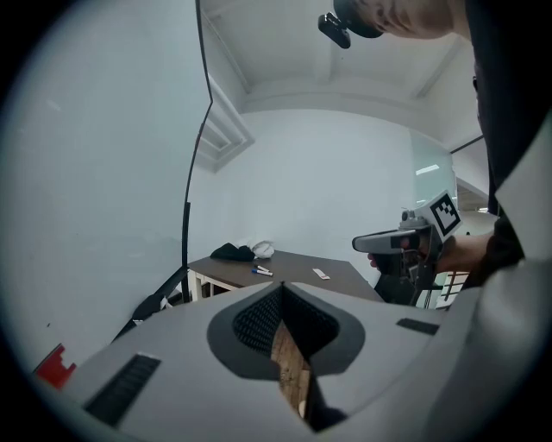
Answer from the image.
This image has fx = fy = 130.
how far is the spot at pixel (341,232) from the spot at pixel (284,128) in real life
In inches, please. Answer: 55.4 inches.
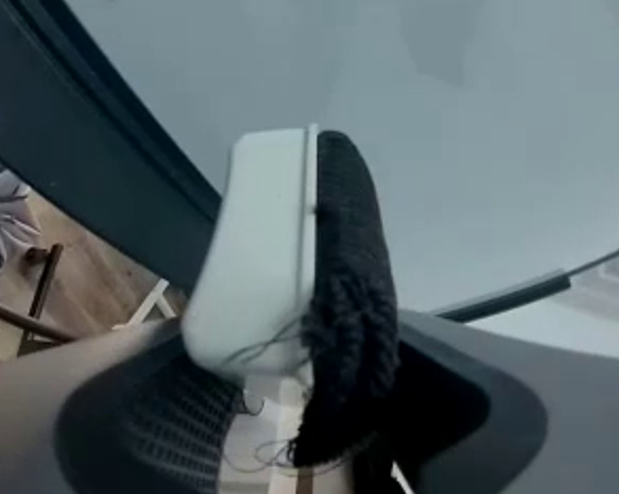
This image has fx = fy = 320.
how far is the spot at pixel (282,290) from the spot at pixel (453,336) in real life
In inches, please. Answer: 1.9 inches.
